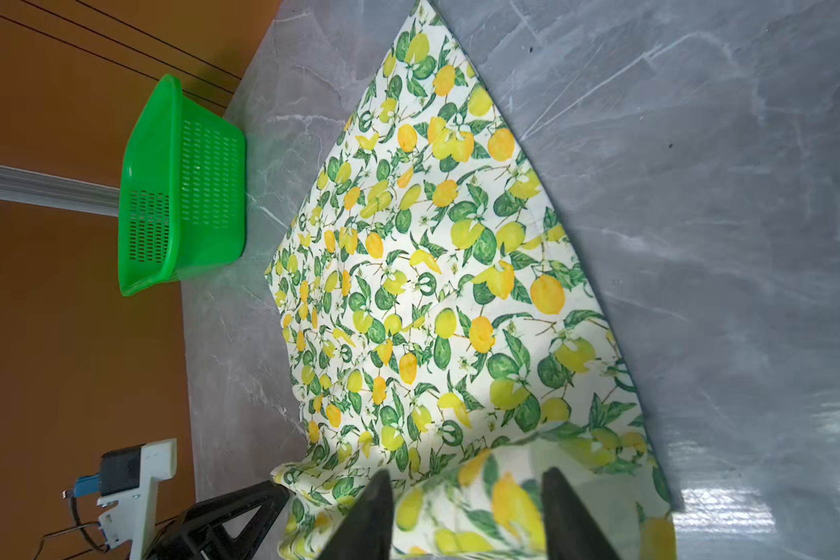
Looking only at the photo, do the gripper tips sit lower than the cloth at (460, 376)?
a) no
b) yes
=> b)
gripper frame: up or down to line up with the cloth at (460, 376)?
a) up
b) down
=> b)
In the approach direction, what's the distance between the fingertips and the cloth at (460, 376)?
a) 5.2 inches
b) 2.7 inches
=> a)
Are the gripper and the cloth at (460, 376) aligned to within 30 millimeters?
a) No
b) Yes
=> a)
